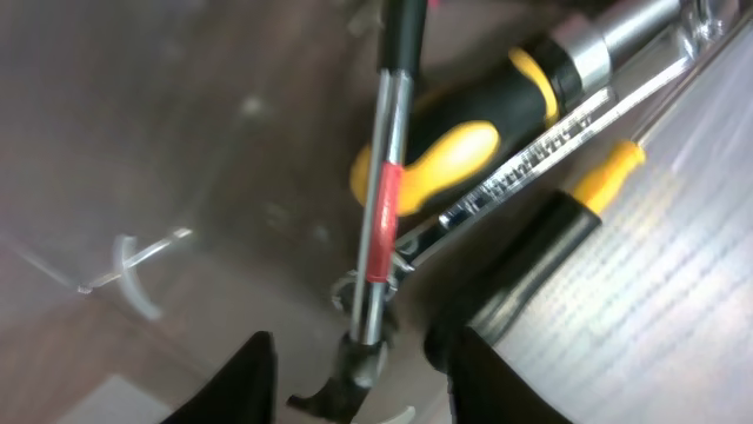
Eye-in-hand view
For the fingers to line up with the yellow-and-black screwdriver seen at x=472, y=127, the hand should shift 29 millimeters to the right.
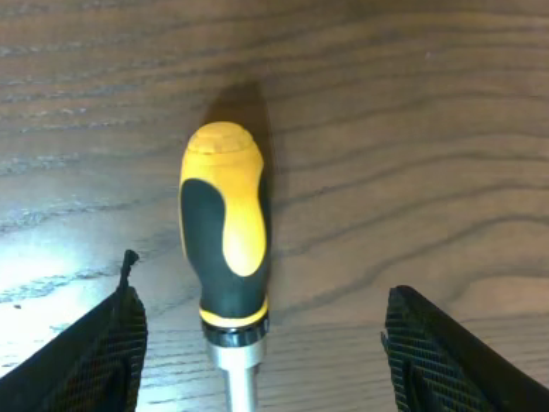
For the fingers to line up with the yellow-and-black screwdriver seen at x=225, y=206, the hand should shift 12 millimeters to the left.
